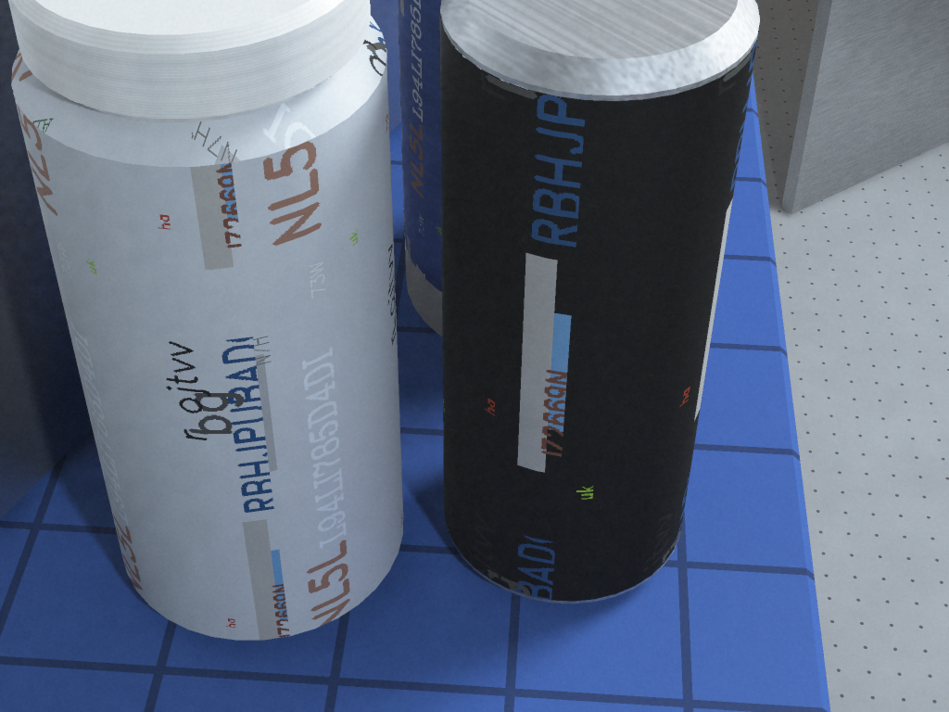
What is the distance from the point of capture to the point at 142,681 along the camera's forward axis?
0.307 meters

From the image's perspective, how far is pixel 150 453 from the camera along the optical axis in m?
0.274

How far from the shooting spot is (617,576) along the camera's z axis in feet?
1.031

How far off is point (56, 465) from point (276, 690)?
84mm

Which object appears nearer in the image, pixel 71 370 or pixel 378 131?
pixel 378 131

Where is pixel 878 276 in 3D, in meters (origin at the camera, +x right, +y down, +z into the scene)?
(0.363, -0.071, 1.358)

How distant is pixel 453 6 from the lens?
24.7 centimetres

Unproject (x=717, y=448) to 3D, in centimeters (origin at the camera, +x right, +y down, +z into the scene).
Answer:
(5.8, 2.2, 35.6)

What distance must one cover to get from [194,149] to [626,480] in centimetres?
11.3

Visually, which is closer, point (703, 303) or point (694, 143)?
point (694, 143)

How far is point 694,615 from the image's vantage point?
32.1cm

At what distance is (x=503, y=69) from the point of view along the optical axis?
0.236 m

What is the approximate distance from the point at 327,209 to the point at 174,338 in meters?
0.034

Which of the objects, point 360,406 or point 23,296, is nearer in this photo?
point 360,406

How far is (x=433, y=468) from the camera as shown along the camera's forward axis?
35.1 cm

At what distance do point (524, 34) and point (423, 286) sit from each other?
0.490 ft

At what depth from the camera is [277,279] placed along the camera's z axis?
24.6 cm

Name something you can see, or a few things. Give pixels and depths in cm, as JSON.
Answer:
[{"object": "can", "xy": [581, 275], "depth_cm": 25.6}]
